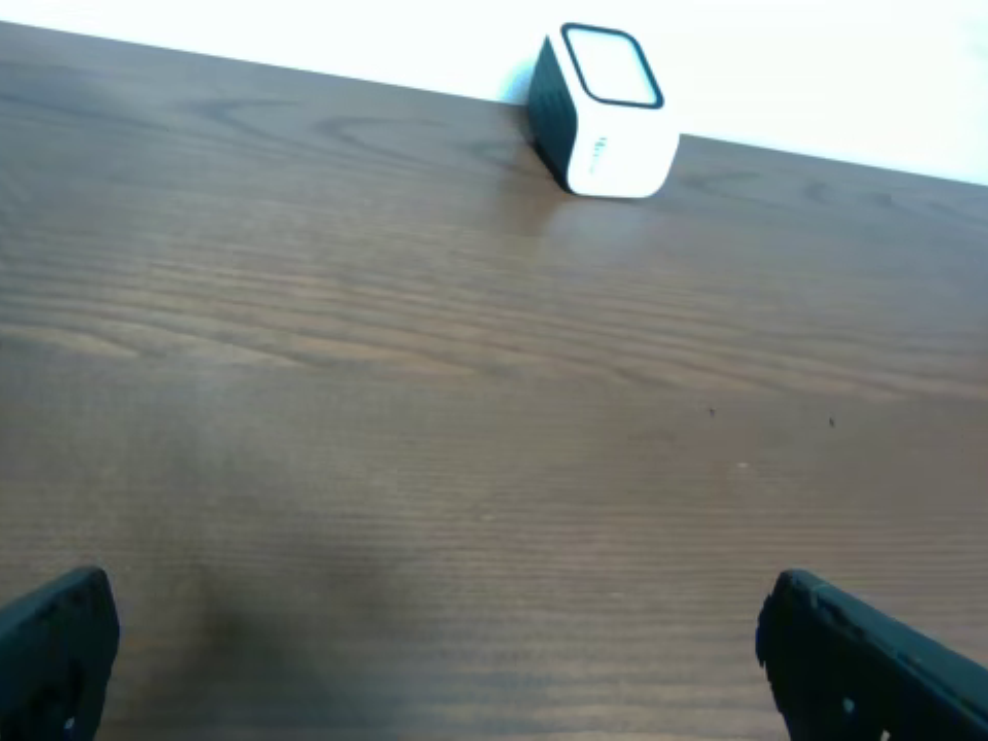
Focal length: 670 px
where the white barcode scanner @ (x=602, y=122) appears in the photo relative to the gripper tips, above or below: above
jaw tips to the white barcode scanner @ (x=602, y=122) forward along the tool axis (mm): 423
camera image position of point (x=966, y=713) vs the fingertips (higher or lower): lower
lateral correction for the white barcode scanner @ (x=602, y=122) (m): 0.116 right
